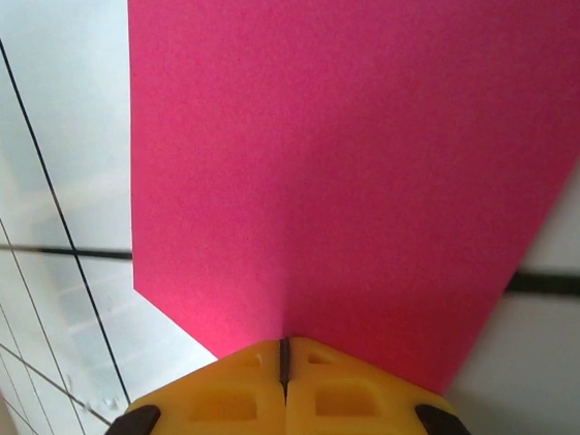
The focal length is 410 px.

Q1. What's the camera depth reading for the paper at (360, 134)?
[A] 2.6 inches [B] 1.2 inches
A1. [A]

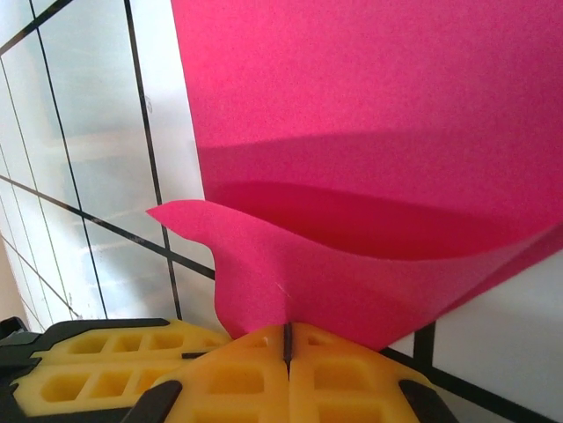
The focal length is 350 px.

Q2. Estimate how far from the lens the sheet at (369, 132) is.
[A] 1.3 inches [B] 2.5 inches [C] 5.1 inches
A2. [B]

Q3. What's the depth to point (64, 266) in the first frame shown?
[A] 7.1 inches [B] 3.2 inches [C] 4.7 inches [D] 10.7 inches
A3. [A]

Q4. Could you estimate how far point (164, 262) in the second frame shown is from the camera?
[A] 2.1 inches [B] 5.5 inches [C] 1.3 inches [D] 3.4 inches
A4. [B]

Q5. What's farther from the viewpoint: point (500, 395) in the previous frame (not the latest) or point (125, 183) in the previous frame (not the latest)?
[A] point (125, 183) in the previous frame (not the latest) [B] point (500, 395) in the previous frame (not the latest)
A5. [A]

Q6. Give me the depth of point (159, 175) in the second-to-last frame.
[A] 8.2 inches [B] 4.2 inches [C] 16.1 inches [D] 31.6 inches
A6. [B]

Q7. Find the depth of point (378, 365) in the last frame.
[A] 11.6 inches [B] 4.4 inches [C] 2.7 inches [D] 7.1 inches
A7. [C]

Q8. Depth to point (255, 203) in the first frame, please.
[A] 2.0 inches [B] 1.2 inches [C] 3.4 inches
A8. [C]

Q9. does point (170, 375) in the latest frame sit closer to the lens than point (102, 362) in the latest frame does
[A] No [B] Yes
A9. [B]

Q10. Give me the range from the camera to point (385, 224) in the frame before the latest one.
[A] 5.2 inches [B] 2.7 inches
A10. [B]

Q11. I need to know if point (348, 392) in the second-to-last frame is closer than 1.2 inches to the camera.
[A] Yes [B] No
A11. [B]

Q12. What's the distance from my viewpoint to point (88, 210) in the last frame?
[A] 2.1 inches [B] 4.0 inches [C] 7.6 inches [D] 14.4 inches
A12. [C]

